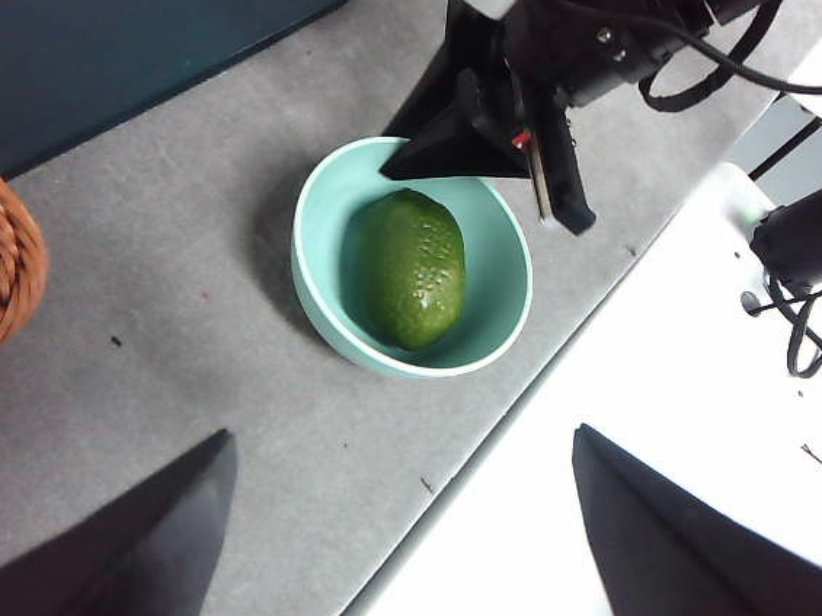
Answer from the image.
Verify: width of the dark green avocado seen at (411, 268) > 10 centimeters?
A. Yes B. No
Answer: B. No
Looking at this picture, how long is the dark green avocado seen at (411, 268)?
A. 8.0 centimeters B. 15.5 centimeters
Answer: A. 8.0 centimeters
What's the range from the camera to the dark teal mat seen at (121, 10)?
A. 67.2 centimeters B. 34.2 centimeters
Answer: B. 34.2 centimeters
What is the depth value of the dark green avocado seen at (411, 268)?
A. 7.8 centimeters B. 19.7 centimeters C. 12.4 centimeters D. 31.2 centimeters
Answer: D. 31.2 centimeters
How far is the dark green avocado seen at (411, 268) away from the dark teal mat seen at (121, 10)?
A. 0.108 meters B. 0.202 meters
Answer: B. 0.202 meters
